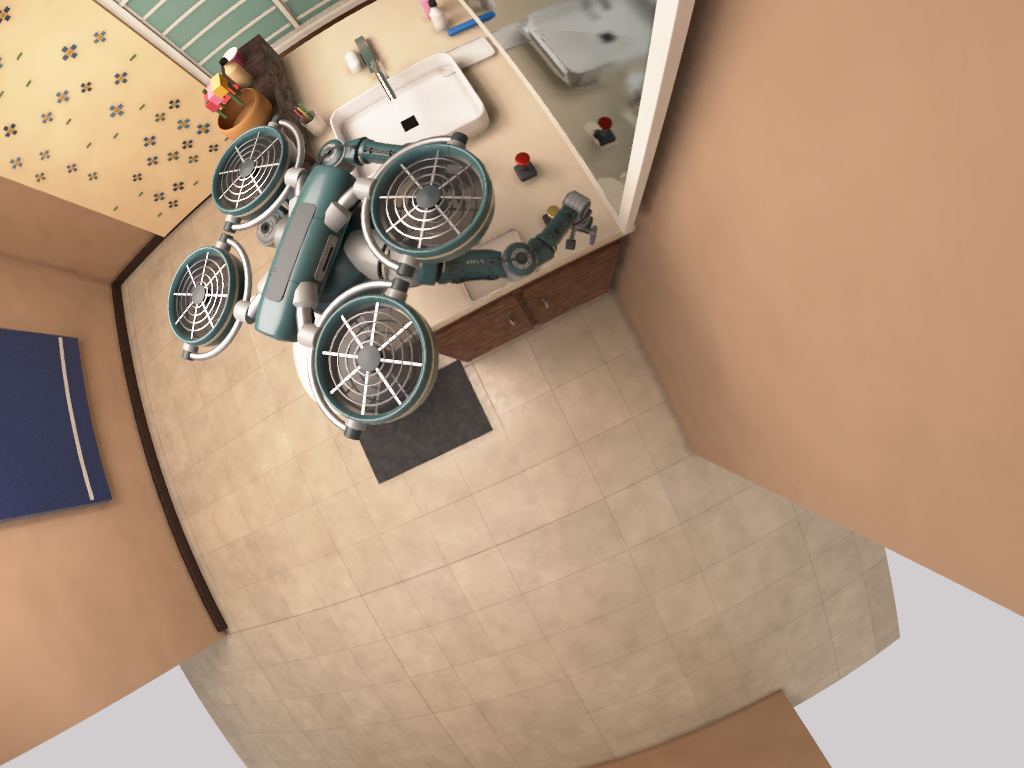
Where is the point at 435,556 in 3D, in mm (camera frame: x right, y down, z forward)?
(-410, 924, 2275)

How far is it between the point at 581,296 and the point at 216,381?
2347 mm

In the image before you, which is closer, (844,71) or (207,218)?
(844,71)

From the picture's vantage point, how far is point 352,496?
2.354 metres

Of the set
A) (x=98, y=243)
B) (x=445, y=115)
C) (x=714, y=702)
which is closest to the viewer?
(x=445, y=115)

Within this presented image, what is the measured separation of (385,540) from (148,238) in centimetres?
294.2

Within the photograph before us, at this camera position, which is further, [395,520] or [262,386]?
[262,386]

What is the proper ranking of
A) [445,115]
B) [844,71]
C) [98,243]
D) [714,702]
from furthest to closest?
[98,243], [714,702], [445,115], [844,71]

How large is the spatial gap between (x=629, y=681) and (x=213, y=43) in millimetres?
4184

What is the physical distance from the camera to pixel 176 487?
2572 millimetres

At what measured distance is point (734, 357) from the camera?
1038 millimetres

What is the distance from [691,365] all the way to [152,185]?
130.41 inches

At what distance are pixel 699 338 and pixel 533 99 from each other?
978 millimetres

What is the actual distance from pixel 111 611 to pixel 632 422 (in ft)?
10.678

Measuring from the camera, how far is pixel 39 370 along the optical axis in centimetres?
174.9

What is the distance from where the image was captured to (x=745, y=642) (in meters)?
2.009

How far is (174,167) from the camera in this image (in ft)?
6.949

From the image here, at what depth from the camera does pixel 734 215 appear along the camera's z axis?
2.300 feet

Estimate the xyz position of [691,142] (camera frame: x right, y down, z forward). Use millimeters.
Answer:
(327, -441, 698)

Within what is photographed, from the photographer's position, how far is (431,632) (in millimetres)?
2266

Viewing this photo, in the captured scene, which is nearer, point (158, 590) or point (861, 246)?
point (861, 246)

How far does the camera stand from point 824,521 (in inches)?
77.70

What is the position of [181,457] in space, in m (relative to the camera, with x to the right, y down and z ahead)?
(-2.334, 0.519, 2.567)
